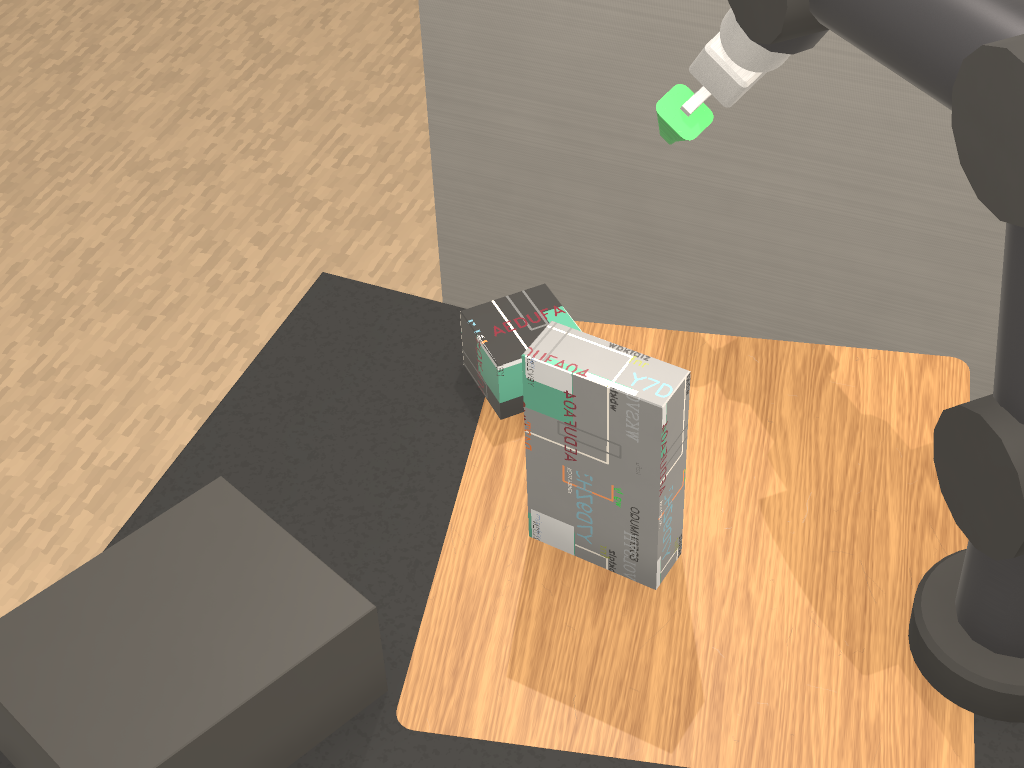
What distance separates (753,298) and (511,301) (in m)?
0.329

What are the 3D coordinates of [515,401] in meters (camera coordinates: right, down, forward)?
(0.003, 0.013, 1.237)

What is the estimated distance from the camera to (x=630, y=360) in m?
1.039

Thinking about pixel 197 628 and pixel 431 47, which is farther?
pixel 431 47

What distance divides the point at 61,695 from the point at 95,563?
0.098 metres

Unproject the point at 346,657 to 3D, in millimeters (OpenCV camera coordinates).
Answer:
(-98, 162, 1019)

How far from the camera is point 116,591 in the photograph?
1030mm

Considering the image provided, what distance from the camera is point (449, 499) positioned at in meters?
1.189

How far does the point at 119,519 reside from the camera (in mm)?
2397

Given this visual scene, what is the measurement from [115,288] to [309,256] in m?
0.315

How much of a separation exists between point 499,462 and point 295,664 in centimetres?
27.6

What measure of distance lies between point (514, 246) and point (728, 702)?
0.631m

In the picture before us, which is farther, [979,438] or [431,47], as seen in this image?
[431,47]

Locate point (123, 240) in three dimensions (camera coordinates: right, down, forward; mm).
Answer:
(-646, -239, 2858)

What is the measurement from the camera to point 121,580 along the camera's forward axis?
40.78 inches

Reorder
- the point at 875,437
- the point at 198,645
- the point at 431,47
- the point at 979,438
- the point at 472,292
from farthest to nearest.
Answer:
the point at 472,292 > the point at 431,47 > the point at 875,437 > the point at 198,645 > the point at 979,438

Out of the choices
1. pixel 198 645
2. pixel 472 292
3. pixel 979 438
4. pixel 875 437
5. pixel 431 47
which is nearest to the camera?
pixel 979 438

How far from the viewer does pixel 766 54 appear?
1143 millimetres

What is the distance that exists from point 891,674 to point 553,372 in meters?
0.283

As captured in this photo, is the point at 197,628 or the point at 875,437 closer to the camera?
the point at 197,628

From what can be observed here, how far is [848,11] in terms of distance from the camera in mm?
978

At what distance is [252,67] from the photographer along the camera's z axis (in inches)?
127.18

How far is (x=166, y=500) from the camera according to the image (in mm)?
1197
